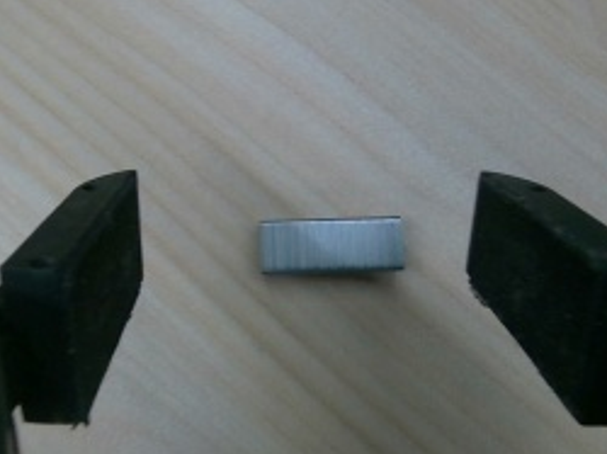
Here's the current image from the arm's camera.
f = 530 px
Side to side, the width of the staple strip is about 1.3 centimeters.
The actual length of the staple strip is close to 3.5 centimeters.
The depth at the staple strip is 12.6 centimeters.
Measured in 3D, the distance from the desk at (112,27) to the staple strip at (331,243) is 8.6 centimeters.
